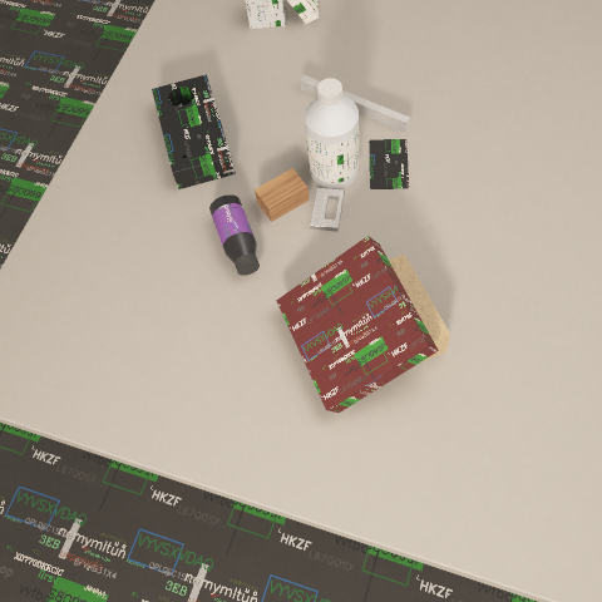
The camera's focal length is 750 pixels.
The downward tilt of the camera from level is 63°.
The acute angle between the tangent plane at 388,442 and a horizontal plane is 0°.
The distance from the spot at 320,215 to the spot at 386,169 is 121 millimetres.
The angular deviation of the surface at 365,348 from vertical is 62°.
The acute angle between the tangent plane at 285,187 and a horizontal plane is 0°.
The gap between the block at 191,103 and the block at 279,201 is 60 millimetres.
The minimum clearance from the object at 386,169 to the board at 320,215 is 36 millimetres.
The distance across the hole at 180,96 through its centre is 37 millimetres.
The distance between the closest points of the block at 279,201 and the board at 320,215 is 9 millimetres.
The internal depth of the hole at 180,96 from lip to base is 33 millimetres.
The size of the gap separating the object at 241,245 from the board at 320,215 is 77 millimetres.
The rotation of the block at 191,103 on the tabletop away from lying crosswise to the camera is 74°.
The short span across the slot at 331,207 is 15 millimetres.
